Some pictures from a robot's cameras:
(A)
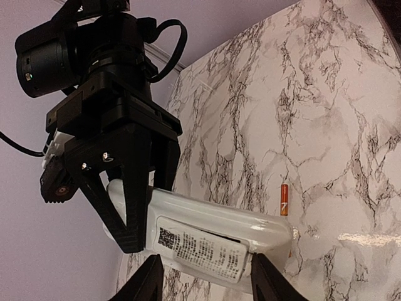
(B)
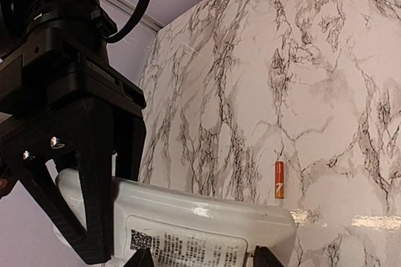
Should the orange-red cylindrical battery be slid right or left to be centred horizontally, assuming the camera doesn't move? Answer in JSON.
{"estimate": "left"}
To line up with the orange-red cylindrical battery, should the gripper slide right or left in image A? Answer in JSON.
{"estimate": "right"}
